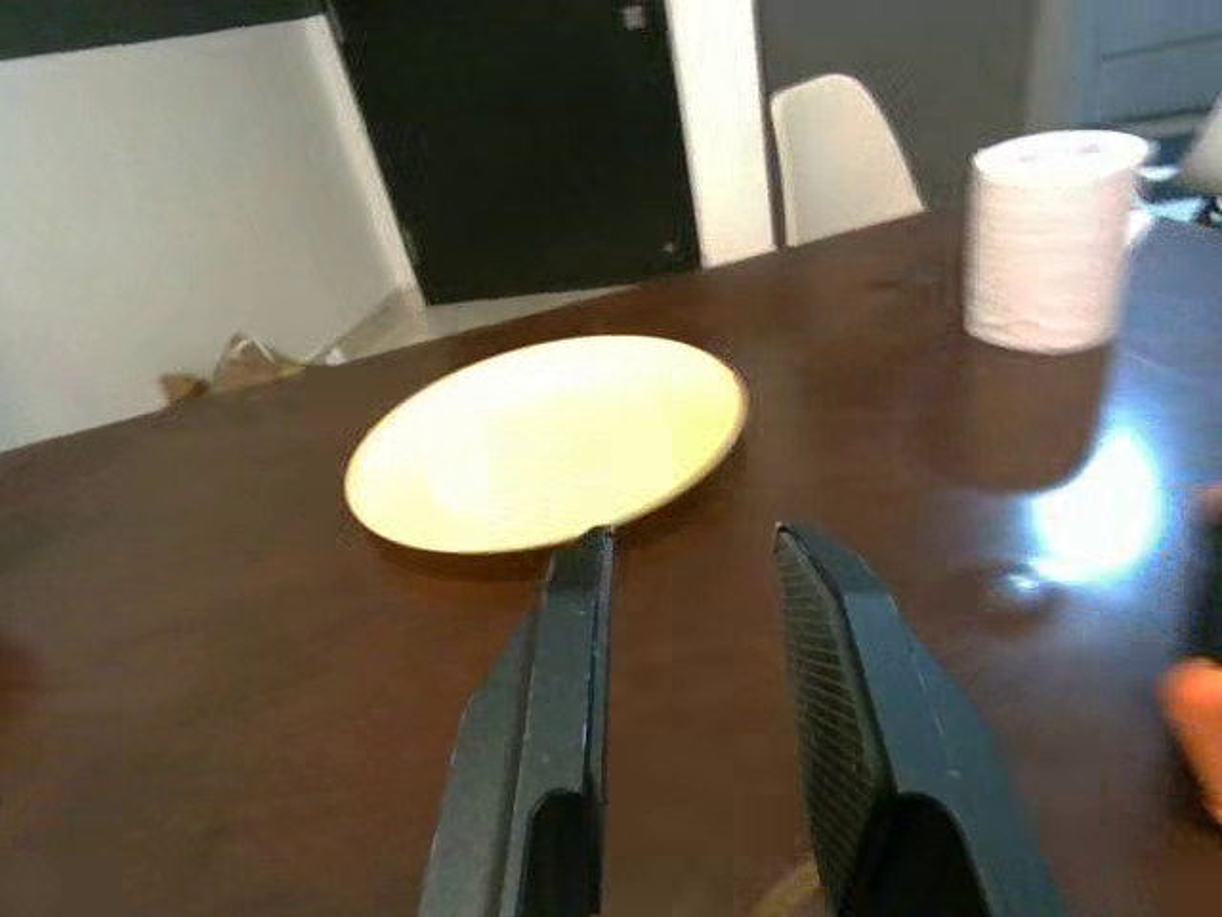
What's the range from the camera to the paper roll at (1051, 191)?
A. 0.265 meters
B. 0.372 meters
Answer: B. 0.372 meters
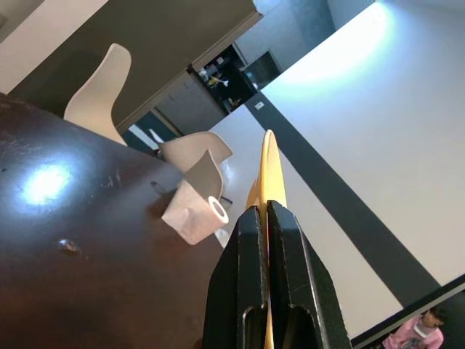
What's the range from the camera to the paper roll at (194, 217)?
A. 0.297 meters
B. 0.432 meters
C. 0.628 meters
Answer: C. 0.628 meters
